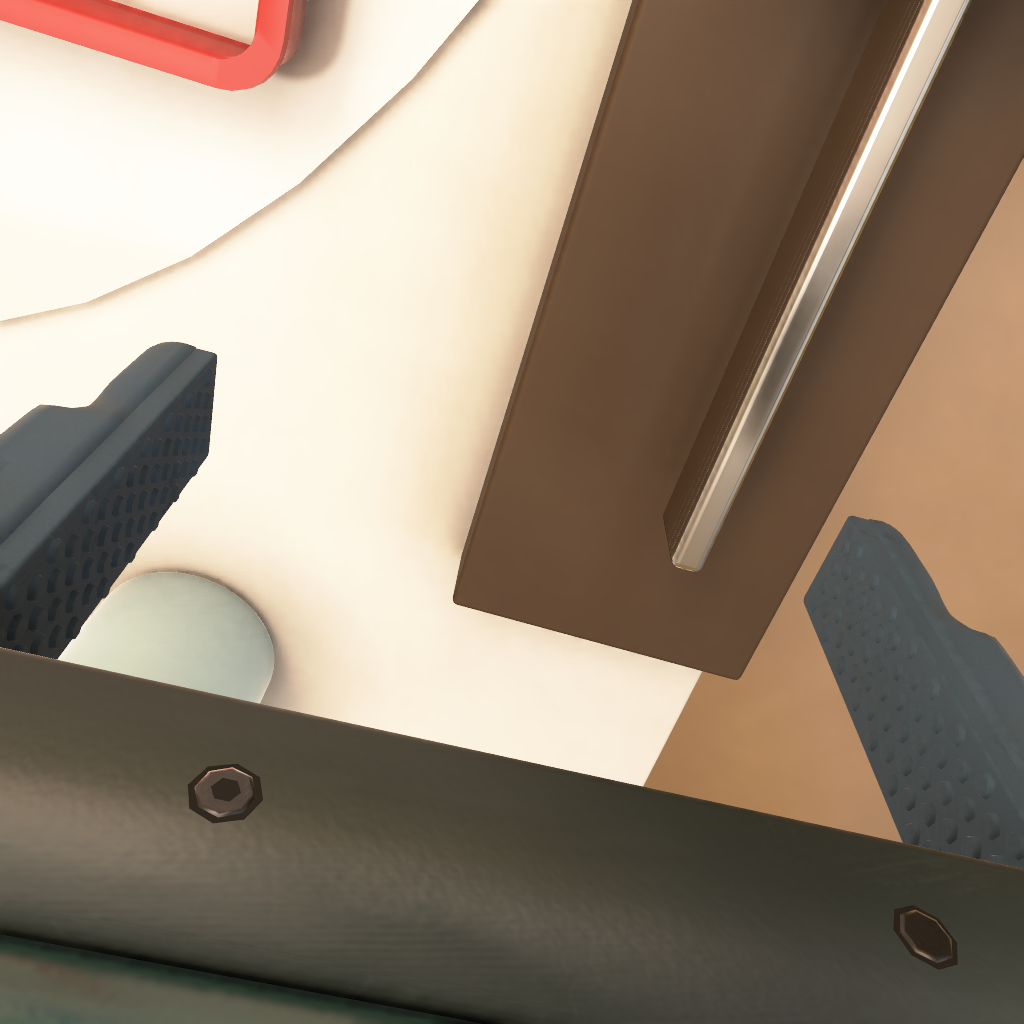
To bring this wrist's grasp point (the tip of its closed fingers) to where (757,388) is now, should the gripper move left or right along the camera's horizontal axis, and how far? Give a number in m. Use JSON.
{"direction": "right", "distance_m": 0.050}

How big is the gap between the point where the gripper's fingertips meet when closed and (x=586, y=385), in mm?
96

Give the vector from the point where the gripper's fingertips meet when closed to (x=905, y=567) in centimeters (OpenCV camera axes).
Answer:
(6.0, 1.4, -1.3)

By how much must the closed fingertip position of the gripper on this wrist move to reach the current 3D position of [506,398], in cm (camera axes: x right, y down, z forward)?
(-0.5, -3.1, 12.4)

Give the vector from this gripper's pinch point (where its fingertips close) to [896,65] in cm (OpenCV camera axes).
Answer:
(6.7, -7.7, 0.6)

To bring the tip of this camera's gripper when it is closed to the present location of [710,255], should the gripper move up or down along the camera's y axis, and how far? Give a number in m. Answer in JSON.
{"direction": "up", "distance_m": 0.061}

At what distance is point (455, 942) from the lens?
0.173ft

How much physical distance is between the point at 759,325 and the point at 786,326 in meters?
0.014

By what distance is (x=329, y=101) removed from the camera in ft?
0.766

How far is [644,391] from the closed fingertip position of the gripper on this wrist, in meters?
0.099

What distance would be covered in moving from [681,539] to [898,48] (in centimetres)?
10.9

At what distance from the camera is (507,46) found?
22.9cm

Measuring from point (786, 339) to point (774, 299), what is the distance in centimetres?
1.2

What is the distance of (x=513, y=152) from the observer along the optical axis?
242 mm

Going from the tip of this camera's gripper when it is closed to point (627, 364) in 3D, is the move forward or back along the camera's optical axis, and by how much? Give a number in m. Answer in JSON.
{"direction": "forward", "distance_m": 0.085}

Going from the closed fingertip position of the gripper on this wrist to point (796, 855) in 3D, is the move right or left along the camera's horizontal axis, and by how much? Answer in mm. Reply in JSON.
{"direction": "right", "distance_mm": 18}

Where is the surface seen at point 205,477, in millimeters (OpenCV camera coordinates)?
(-105, -12, 298)

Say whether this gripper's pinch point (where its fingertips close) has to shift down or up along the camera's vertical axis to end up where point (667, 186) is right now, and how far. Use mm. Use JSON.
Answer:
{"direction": "up", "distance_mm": 76}

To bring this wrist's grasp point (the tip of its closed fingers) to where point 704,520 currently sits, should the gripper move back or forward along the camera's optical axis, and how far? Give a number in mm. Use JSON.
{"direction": "forward", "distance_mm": 53}

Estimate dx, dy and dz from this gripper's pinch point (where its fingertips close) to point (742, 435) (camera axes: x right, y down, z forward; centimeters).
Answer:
(4.9, -1.2, 4.2)
